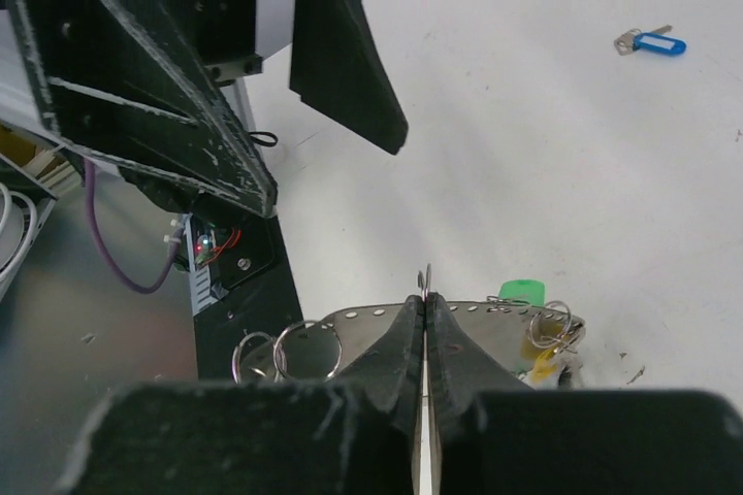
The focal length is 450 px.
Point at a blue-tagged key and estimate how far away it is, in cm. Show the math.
Location: (649, 41)
Endpoints: (633, 39), (685, 49)
Apparent size = sqrt((685 - 633)^2 + (49 - 39)^2) = 53 px
Real size ≈ 4.7 cm
Distance = focal length * real size / apparent size = 450 * 4.7 / 53 = 39.9 cm
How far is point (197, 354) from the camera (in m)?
0.458
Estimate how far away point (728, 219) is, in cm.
33.2
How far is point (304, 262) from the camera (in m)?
0.460
